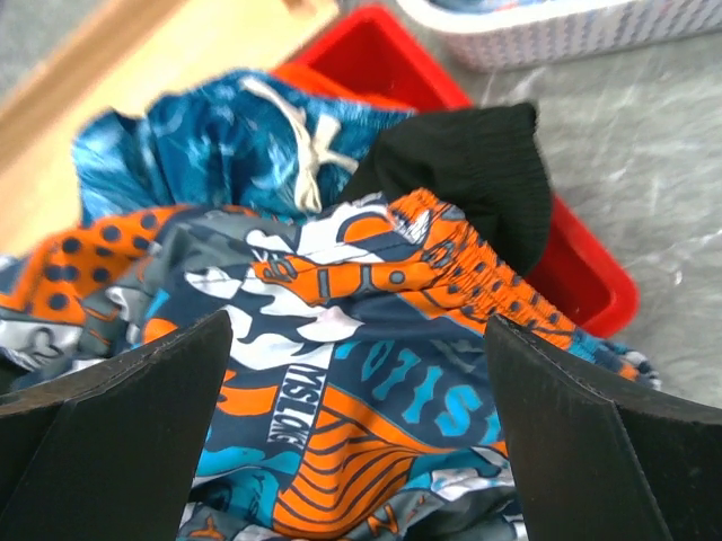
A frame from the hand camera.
- how far ahead of the gripper tips is the red tray near (367, 53) along its axis
(Unit: meters) Round it.
- Roughly 0.28 meters
